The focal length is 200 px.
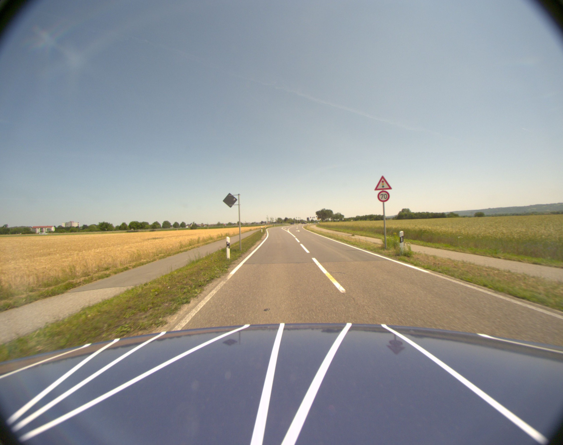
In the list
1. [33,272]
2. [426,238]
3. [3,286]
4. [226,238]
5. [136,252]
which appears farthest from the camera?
[226,238]

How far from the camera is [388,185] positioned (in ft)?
32.9

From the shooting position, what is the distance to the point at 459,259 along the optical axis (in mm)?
9468

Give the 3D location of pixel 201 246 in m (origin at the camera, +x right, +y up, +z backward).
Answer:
(-8.65, -2.27, -21.09)

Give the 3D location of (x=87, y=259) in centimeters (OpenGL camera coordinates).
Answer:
(-1033, -186, -1049)

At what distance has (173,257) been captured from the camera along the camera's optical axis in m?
14.6

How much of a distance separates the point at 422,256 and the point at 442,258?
3.67ft

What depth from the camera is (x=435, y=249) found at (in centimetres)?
1270

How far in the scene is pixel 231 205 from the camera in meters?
10.9

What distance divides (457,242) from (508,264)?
520 centimetres

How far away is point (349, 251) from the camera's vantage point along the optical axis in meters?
10.7

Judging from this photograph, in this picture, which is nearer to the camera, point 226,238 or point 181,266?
point 181,266

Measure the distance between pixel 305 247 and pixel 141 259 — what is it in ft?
34.9

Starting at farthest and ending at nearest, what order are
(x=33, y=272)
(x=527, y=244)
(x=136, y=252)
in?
(x=136, y=252)
(x=527, y=244)
(x=33, y=272)

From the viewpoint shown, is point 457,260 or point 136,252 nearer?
point 457,260

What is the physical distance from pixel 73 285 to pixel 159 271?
2.96m

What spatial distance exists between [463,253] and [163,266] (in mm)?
16589

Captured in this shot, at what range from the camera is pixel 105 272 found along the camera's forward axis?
33.0ft

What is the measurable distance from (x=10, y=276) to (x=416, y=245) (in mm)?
21375

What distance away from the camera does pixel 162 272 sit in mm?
9447

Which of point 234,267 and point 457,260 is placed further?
point 457,260

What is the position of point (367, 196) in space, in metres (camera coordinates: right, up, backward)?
(4.40, 1.46, -10.28)

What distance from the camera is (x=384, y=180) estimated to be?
9934 millimetres
